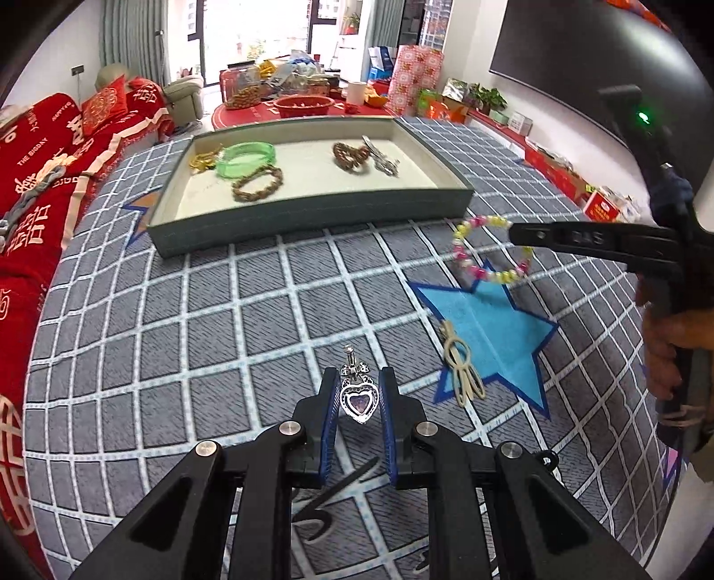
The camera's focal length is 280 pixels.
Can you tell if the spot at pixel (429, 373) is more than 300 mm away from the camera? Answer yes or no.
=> no
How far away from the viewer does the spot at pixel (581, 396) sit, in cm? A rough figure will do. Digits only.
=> 15
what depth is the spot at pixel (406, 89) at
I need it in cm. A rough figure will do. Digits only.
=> 193
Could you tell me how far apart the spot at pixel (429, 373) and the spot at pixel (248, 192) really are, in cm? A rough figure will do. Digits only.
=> 23
